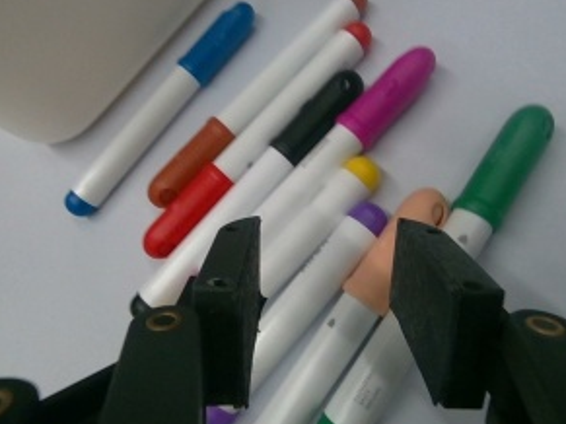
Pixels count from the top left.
1. At which pixel can you see a blue-capped marker, and how far away, in mm?
(166, 94), 211 mm
2. Find the peach-capped marker. Give the pixel, then the depth in mm.
(372, 273), 145 mm
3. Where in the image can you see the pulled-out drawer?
The camera can't see the pulled-out drawer from here.
4. Find a green-capped marker and give the pixel.
(500, 166)
